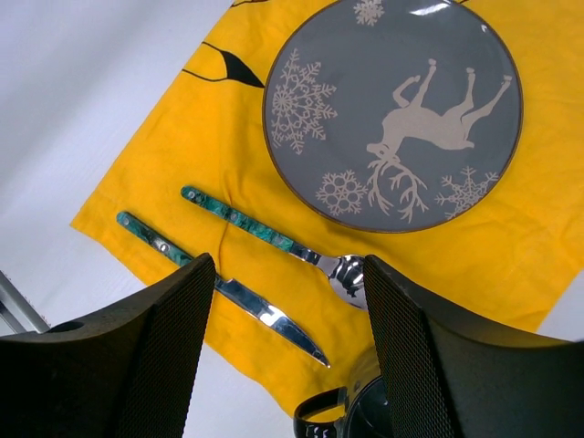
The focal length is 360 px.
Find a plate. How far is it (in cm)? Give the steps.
Position in the image: (394, 107)
Opposite edges: (264, 115), (521, 115)
Size in pixels = 521 - 264 = 257 px
Actual size: about 21.0 cm
Distance from the camera = focal length * actual size / size in pixels = 360 * 21.0 / 257 = 29.4 cm
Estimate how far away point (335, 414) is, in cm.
24.7
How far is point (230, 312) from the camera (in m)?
0.316
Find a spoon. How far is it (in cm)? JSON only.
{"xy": [343, 271], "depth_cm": 29.9}
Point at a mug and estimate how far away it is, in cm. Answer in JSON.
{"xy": [366, 419], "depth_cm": 28.8}
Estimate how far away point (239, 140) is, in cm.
32.4
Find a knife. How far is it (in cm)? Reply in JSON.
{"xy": [246, 298], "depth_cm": 31.3}
